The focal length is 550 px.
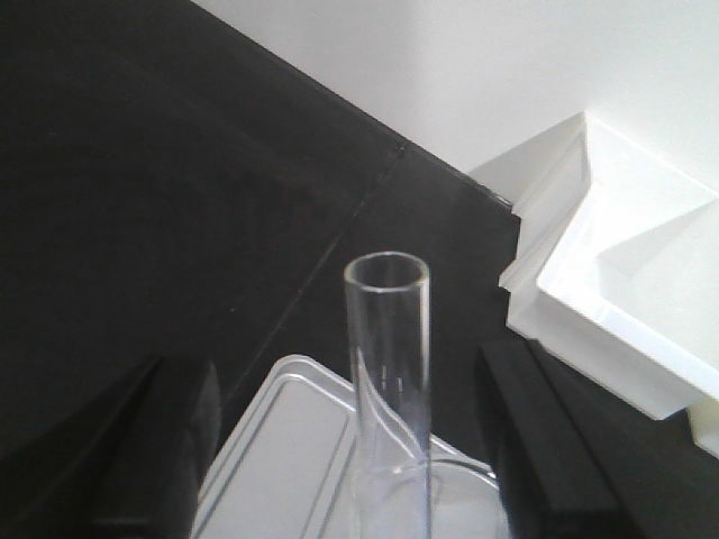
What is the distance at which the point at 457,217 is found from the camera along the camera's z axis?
51.8 cm

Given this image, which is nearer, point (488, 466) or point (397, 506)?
point (397, 506)

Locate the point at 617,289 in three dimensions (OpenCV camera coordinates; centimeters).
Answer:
(24.9, 4.1, 51.0)

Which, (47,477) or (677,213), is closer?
(47,477)

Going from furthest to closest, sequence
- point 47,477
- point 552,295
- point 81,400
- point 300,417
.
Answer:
1. point 552,295
2. point 300,417
3. point 81,400
4. point 47,477

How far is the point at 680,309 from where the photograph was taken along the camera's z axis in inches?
16.92

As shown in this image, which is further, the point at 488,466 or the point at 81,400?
the point at 488,466

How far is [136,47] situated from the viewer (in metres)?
0.48

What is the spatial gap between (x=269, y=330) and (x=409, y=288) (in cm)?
21.2

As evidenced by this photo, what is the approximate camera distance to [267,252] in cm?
35.9

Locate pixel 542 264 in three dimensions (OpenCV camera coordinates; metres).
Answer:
(0.133, 0.013, 0.376)

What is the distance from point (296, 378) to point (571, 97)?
392 mm

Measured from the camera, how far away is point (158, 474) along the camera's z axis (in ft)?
0.25

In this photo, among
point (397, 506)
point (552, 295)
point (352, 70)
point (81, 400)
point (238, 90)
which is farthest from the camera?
point (352, 70)

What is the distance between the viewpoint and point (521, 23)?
1.648ft

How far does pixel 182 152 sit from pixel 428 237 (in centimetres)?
20.9

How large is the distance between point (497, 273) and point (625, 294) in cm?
12.9

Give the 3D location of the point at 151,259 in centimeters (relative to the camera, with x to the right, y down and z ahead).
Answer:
(-10.9, 0.8, 30.9)

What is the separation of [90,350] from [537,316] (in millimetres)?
283

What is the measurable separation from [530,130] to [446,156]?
0.286 feet

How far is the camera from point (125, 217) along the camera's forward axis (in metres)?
0.32

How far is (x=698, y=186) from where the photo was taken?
521mm

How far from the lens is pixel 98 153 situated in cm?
35.5
